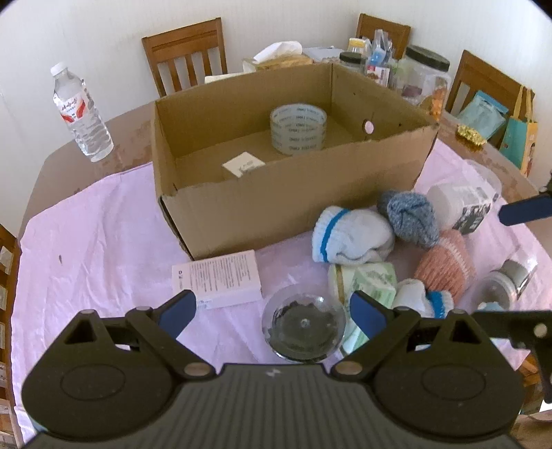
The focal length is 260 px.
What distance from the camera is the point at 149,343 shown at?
0.226ft

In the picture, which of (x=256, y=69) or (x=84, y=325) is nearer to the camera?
(x=84, y=325)

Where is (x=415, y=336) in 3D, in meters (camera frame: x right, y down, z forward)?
(0.053, 0.039, 0.080)

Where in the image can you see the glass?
[303,328]

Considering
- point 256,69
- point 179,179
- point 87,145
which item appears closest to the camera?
point 179,179

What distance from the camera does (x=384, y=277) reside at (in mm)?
212

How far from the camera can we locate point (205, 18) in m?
0.850

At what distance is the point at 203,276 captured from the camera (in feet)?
0.695

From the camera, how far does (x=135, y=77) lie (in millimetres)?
918

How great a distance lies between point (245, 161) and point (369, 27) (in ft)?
4.556

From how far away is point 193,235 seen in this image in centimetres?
20.2

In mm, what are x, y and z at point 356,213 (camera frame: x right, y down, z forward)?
(76, -17, 227)

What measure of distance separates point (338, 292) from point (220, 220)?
11.3cm

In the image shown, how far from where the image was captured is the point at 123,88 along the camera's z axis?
0.926 meters

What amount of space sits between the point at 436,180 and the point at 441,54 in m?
1.035

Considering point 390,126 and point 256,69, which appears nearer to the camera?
point 390,126

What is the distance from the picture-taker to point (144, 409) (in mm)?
39

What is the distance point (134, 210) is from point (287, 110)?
0.861ft
